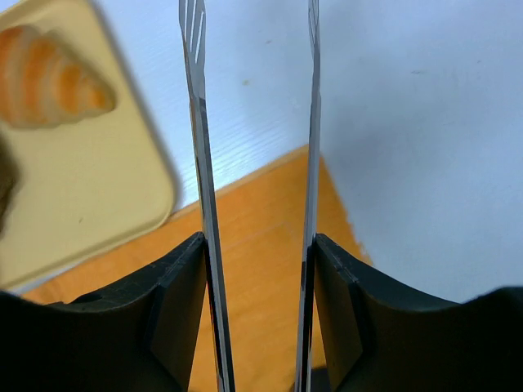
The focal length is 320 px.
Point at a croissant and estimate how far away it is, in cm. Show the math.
Pixel: (49, 77)
Edge pixels: (58, 37), (58, 125)
Size in pixels = 125 - 37 = 88 px
True size ≈ 7.5 cm
Depth = focal length · true size / size in pixels = 320 · 7.5 / 88 = 27.3 cm
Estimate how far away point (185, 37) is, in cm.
26.8
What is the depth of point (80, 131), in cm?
28.8
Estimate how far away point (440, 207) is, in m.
0.265
